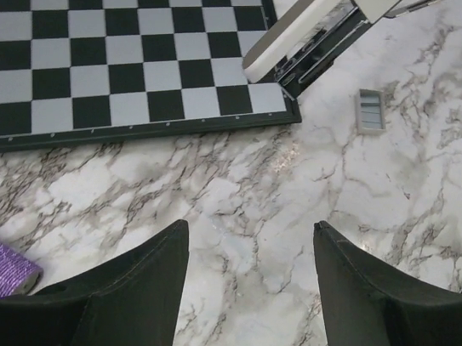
Query: How far is it, along the gripper's heading, from the fingertips to the purple cylinder? Use centimeters.
Result: 3.4 centimeters more.
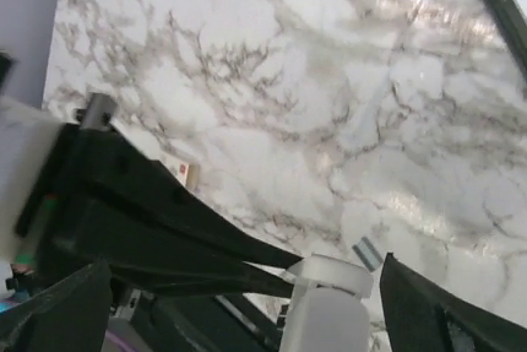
Query: How far is it, along the gripper's heading, from the fingertips to the marble? Use centimeters.
Result: 25.0 centimeters more.
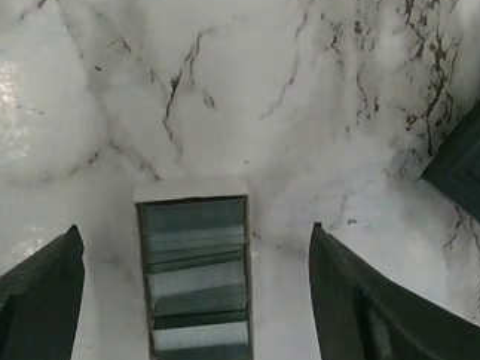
Query: How far is it, along the gripper's heading, from the fingertips to the small labelled box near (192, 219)? Use centimeters.
Result: 0.6 centimeters more.
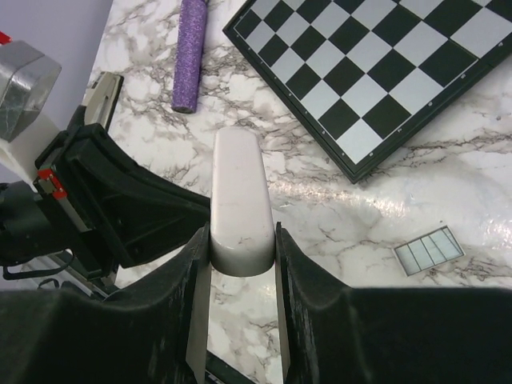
Query: How far is it, along the gripper's heading, from the fingertips to the marble? Use centimeters.
Result: 12.0 centimeters more.
